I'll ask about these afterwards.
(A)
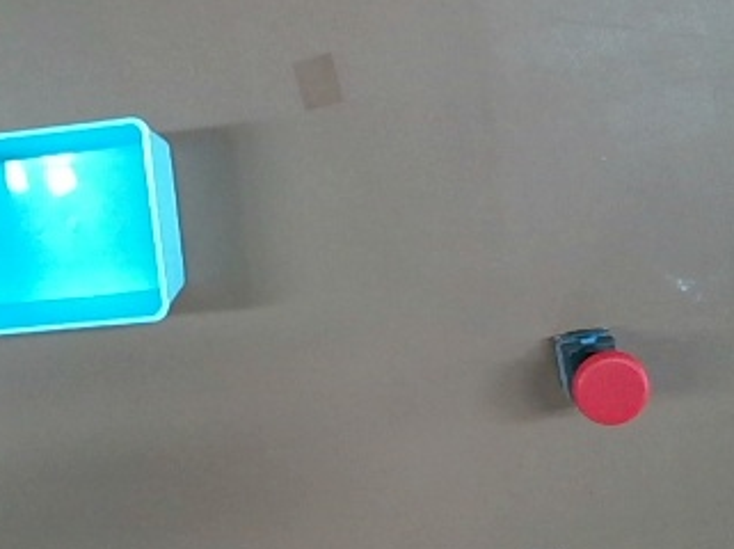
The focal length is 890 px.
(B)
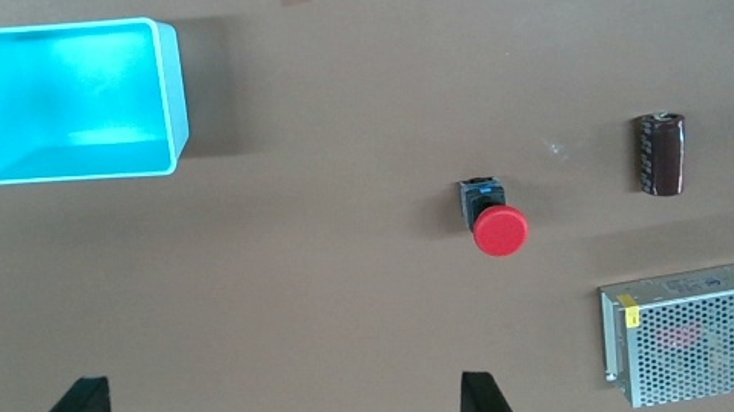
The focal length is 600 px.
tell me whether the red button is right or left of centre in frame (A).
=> Right
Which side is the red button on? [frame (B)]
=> Right
